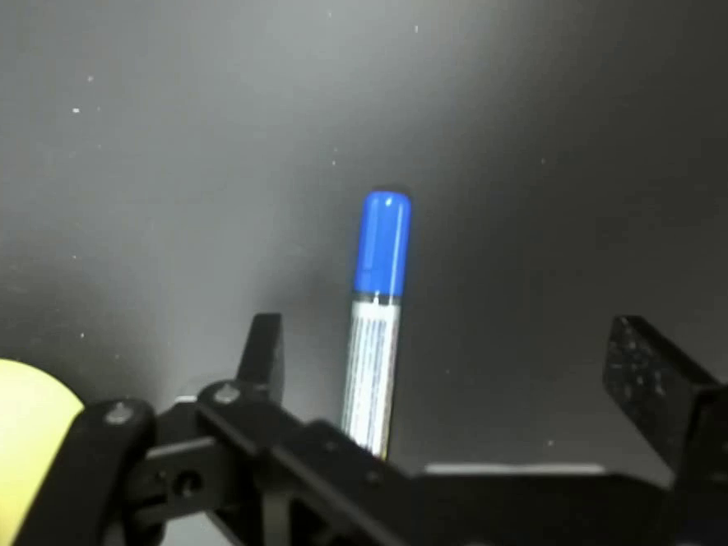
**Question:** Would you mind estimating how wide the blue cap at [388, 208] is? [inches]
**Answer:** 0.7 in

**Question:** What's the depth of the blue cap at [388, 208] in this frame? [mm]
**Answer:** 215 mm

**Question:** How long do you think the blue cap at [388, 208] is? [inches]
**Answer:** 1.4 in

